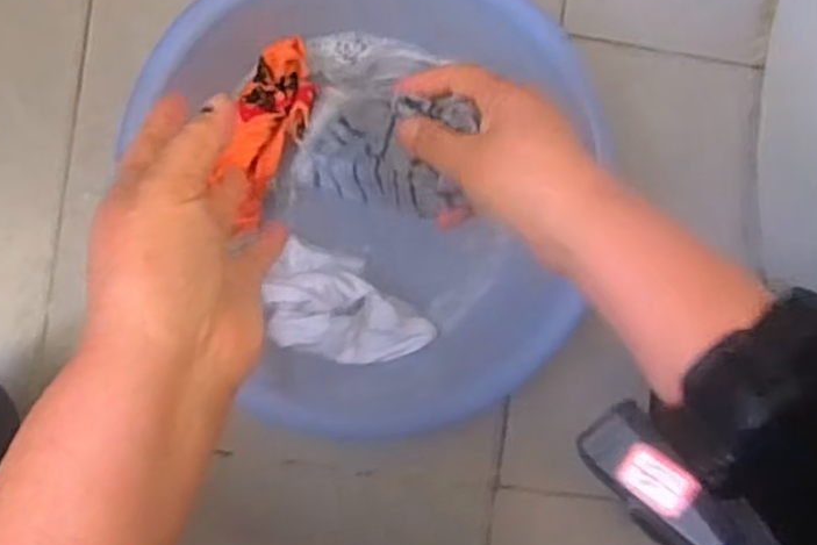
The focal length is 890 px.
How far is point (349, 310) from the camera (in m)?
0.720
